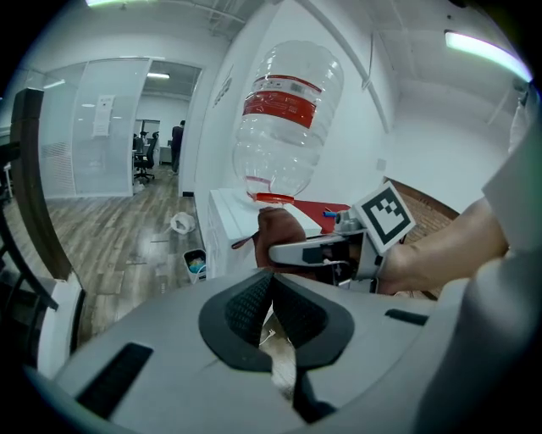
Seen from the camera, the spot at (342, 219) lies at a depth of 17 cm.
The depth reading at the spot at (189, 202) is 200 cm.
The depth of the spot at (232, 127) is 51 cm.
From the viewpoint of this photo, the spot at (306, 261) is 15 cm away.
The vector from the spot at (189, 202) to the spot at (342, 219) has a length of 238 cm.
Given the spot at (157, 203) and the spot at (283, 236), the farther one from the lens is the spot at (157, 203).
